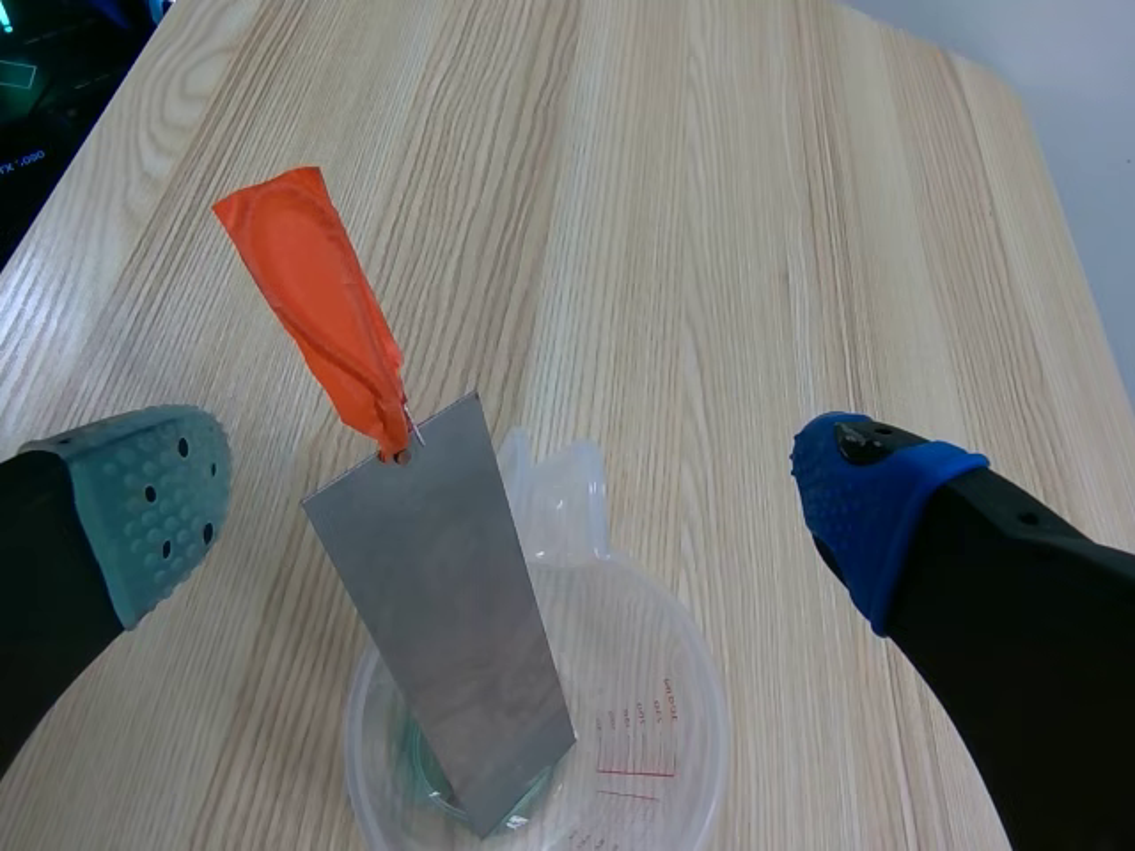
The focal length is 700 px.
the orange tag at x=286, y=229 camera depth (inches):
4.6
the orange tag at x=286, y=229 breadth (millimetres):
16
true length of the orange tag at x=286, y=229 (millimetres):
55
